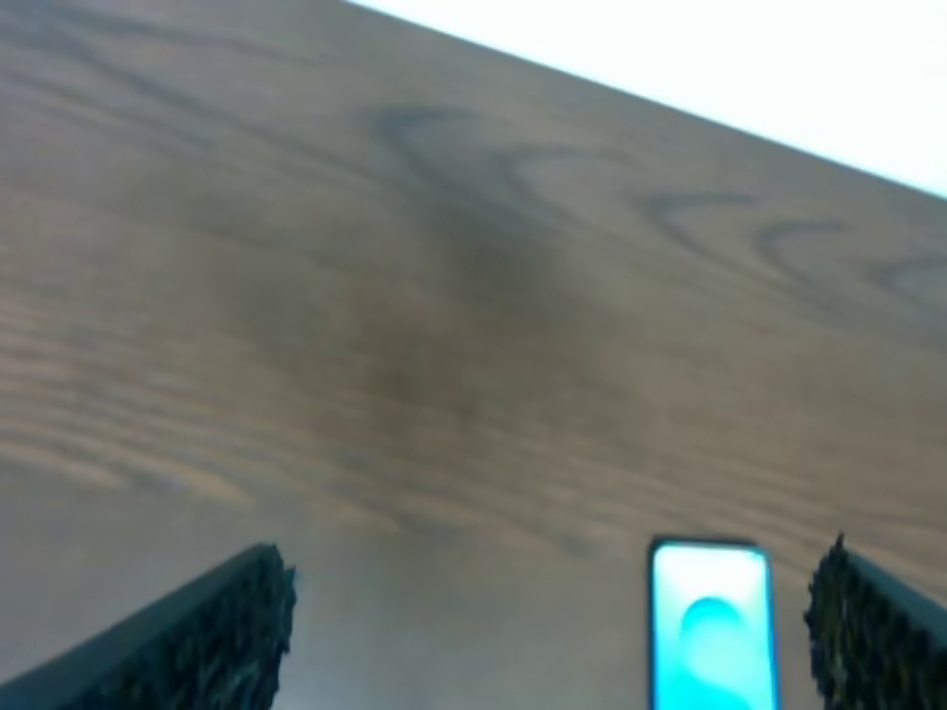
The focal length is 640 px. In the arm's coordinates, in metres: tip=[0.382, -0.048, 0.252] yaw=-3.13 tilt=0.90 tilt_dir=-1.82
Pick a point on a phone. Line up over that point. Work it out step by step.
Phone: at (713, 632)
Where the gripper would land: (396, 615)
Gap right in the image ≈ 0.173 m
Gap up in the image ≈ -0.007 m
Image right, in the arm's axes = (cos(yaw), sin(yaw)) = (cos(-3.13), sin(-3.13)) = (-1.000, -0.012)
Image up, in the arm's axes = (-sin(yaw), cos(yaw)) = (0.012, -1.000)
Move = gap right × image right + gap up × image up = 0.173 × (-1.000, -0.012) + (-0.007) × (0.012, -1.000) = (-0.173, 0.005) m
Goal = tip + move = (0.382, -0.048) + (-0.173, 0.005) = (0.209, -0.043) m
Distance to move = √((-0.173)² + 0.005²) = 0.173 m
Lined up before moving (within 0.02 m)? 0.173 ≥ 0.02, so no
